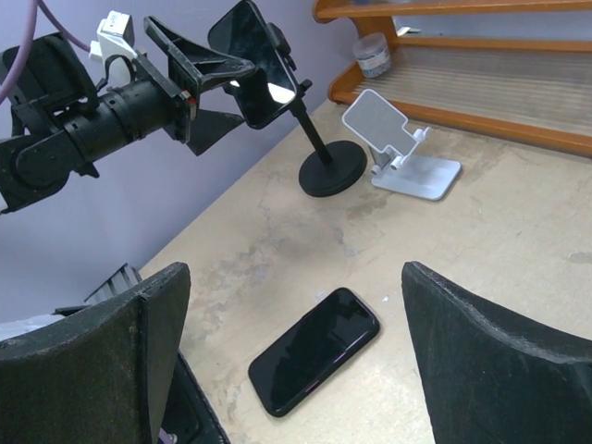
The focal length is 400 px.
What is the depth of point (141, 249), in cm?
73.4
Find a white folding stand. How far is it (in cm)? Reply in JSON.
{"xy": [413, 175], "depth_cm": 53.9}
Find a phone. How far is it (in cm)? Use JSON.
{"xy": [337, 327], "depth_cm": 44.0}
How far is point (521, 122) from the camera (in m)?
0.520
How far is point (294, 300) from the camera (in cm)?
50.7
